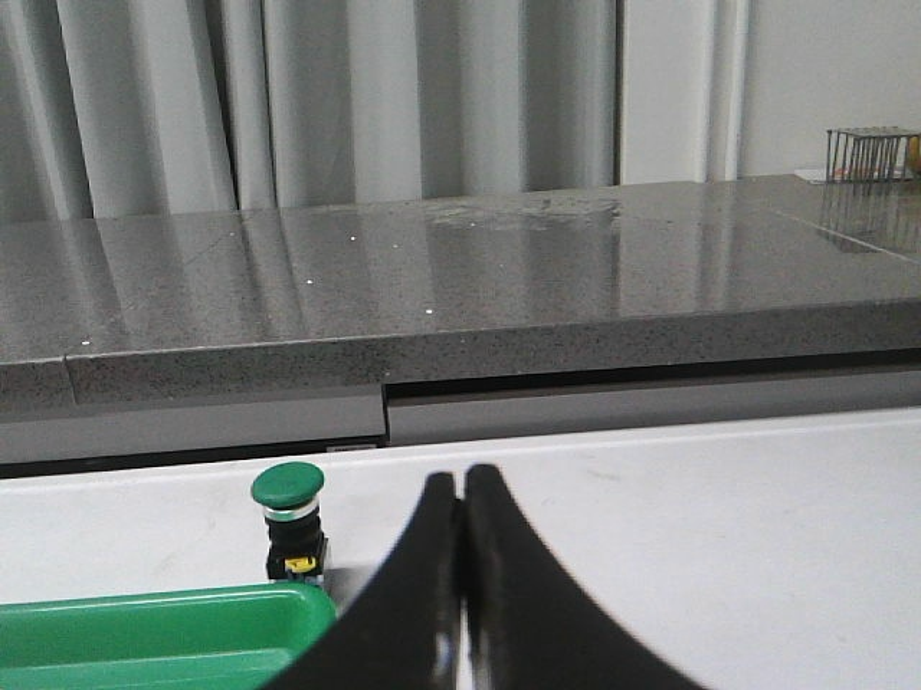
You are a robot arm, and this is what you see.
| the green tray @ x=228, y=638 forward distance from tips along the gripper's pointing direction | 19.3 cm. |
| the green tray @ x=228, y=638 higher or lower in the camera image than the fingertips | Lower. |
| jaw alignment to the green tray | 12.3 cm left, 21.1 cm down. |
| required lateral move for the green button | Left. |
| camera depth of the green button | 38.0 cm. |
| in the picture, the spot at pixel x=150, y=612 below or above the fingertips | Below. |
